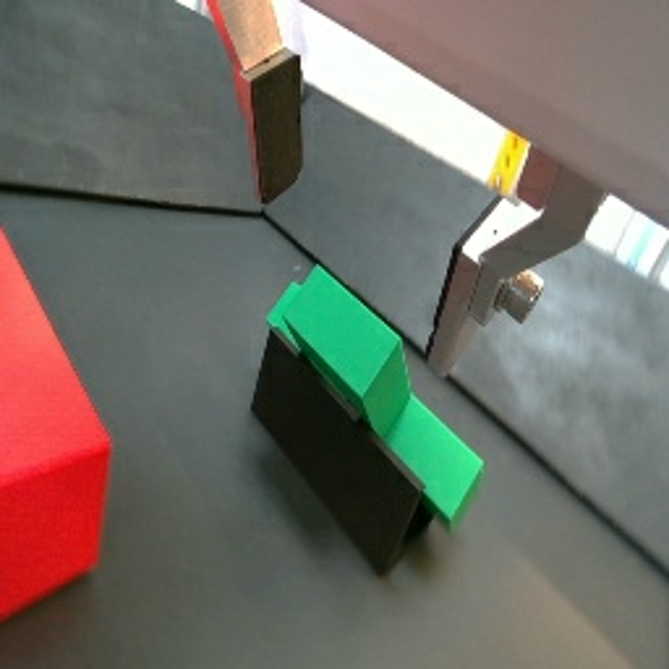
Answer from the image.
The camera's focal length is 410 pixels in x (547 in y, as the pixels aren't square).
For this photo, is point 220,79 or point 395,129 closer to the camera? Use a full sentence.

Of point 395,129 and point 220,79, the one nearer the lens is point 220,79.

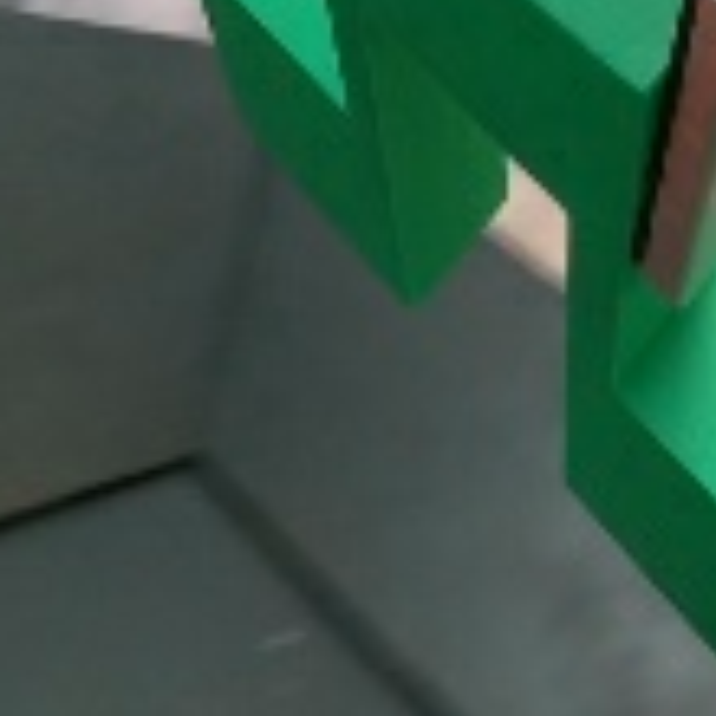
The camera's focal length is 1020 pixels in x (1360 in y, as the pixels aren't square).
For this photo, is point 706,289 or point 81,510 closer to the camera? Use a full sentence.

Of point 81,510 and point 706,289, the one nearer the lens is point 706,289.

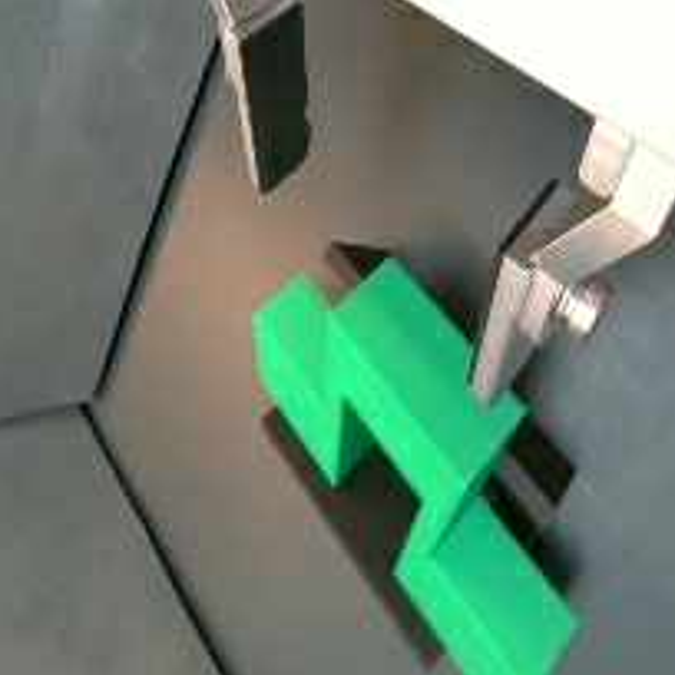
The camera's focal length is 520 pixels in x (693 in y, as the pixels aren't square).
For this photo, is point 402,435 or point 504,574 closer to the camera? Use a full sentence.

Of point 504,574 and point 402,435, the one nearer the lens is point 402,435.

